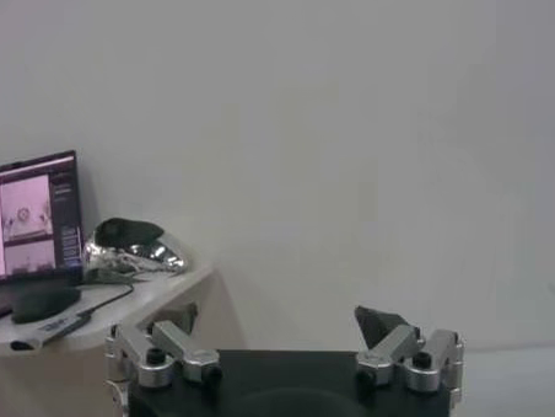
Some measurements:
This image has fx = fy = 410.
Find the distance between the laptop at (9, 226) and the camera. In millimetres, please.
841 millimetres

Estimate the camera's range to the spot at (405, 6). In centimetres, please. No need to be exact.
67 centimetres

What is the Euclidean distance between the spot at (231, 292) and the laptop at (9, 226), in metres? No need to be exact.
0.51 metres

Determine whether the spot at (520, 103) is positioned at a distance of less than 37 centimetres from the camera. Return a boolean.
false

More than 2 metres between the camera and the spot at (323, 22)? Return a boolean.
false

